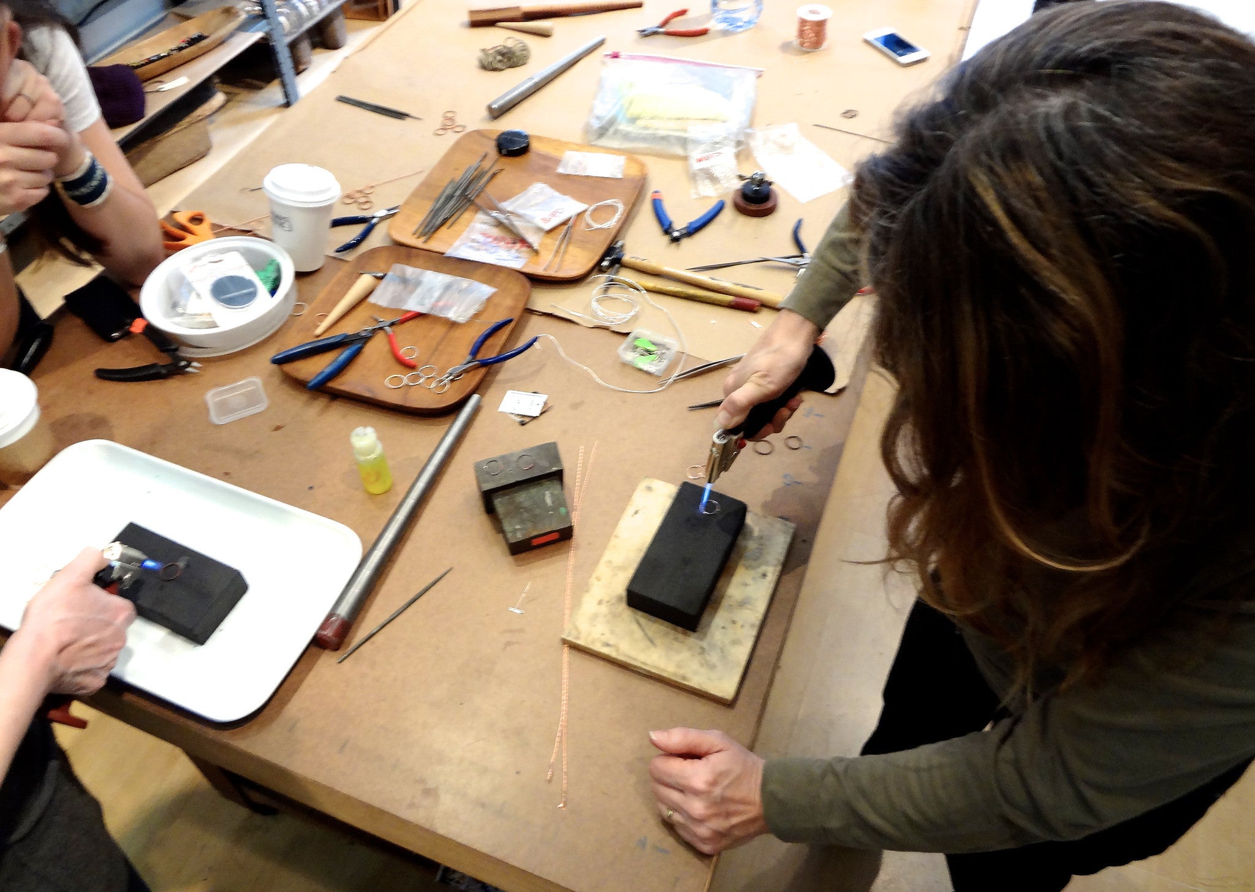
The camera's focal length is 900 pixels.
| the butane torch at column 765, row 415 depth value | 0.927 meters |
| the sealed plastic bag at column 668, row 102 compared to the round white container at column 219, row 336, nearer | the round white container |
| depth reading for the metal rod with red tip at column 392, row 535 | 0.908 meters |
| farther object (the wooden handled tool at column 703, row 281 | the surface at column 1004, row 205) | the wooden handled tool at column 703, row 281 |
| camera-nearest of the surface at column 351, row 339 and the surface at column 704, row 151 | the surface at column 351, row 339 |
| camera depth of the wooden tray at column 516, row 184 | 1.270 meters |
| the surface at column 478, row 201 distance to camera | 1.248 meters |
